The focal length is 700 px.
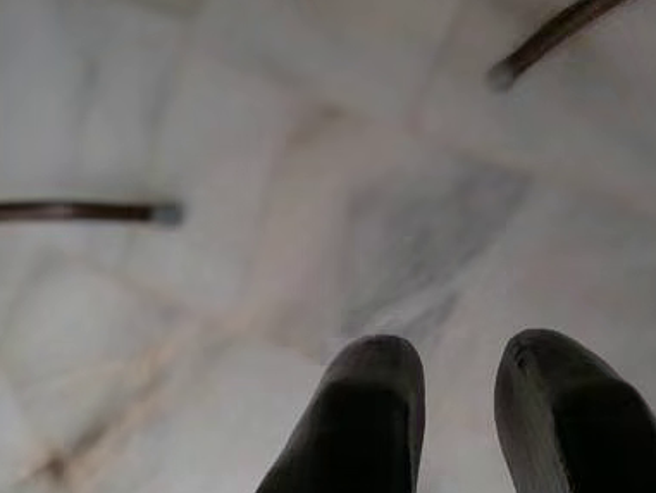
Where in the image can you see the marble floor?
(367, 154)

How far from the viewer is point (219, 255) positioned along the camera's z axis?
2.589 feet

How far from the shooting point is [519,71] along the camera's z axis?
67.7 cm

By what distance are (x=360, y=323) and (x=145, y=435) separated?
0.275 meters

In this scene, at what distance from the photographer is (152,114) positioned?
85.7cm

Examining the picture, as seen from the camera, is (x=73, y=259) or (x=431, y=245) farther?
(x=73, y=259)

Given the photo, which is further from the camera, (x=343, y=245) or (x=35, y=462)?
(x=35, y=462)

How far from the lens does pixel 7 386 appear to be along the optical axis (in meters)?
0.854

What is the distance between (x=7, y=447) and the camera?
33.13 inches

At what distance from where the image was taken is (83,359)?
0.824 m

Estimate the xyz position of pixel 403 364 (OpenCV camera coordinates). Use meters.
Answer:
(0.009, 0.014, 0.079)

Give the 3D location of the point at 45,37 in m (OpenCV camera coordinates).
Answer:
(-0.338, -0.250, 0.916)

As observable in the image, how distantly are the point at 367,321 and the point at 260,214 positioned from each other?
0.582 ft

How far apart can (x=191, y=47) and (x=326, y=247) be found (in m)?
0.302

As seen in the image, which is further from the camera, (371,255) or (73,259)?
(73,259)

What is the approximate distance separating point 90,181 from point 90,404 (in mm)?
258

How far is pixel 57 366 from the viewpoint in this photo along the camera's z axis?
835 mm

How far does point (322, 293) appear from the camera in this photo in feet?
2.380
